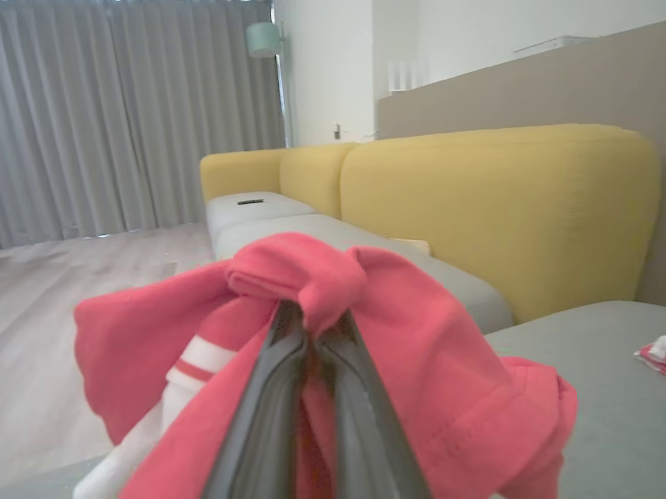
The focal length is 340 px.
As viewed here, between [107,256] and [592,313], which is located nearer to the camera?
[592,313]

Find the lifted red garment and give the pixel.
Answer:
[422,346]

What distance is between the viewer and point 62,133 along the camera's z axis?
2.89 metres

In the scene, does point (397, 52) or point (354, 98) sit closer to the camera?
point (397, 52)

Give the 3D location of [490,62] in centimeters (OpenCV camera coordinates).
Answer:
(66.3, -79.2, 148.8)

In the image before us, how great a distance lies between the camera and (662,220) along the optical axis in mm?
786

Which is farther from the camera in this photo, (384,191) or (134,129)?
(134,129)

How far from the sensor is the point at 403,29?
1839 millimetres

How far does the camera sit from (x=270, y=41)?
286.6cm

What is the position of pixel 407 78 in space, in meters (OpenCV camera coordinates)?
(0.392, -0.905, 1.849)

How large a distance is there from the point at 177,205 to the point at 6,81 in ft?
5.62

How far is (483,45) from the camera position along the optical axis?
1510 mm

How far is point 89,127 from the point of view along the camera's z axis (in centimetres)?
296.7

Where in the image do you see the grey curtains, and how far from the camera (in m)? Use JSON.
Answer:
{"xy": [109, 125], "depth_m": 3.025}

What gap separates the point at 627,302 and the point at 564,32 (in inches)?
40.06

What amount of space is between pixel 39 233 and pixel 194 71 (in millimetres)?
2145

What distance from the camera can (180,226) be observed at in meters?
3.35

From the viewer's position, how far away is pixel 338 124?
7.746 ft

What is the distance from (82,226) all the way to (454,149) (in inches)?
137.08
